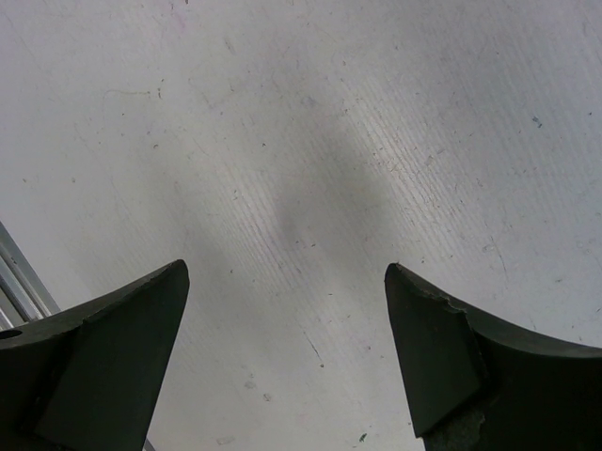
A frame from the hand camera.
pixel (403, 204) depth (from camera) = 22.4 cm.
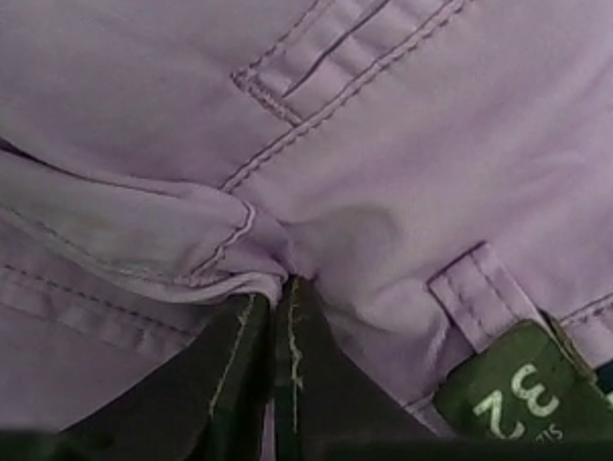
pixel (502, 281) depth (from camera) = 14.8 cm.
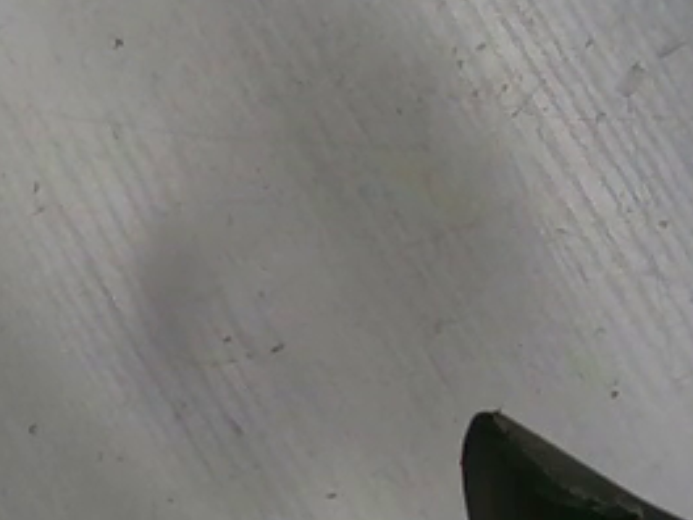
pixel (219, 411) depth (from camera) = 21.8 cm.
